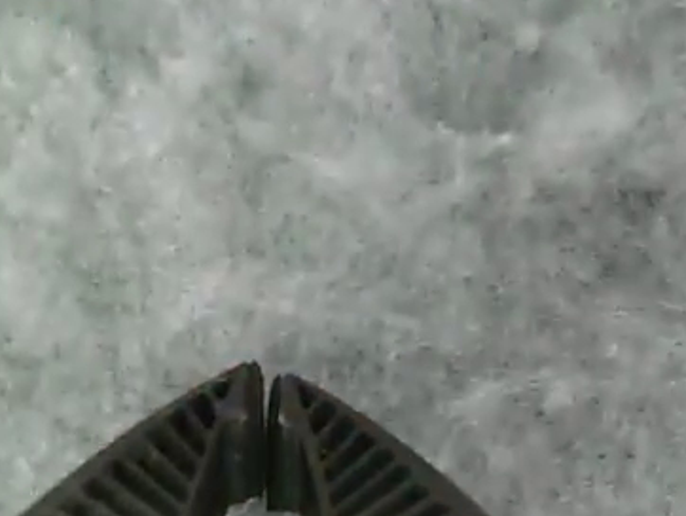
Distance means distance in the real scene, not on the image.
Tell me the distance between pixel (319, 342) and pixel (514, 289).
It comes to 3.4cm.

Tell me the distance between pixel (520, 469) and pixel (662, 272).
It comes to 4.2cm.

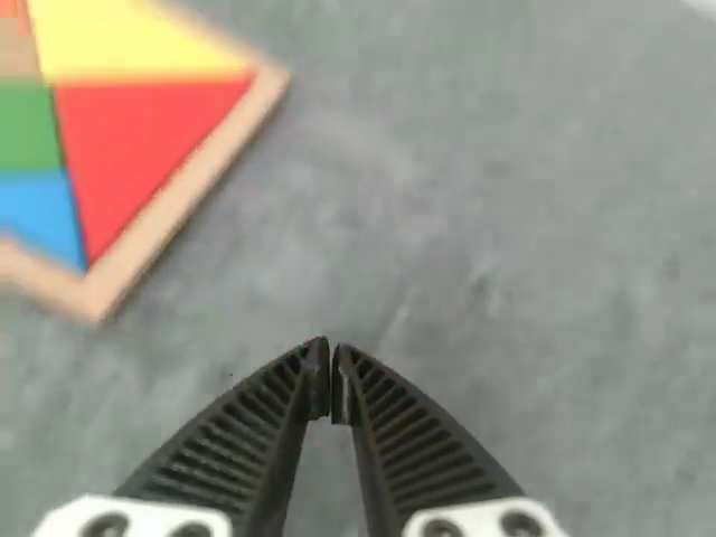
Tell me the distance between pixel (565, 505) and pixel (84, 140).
It comes to 19.7cm.

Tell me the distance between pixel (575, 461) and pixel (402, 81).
It comes to 17.0cm.

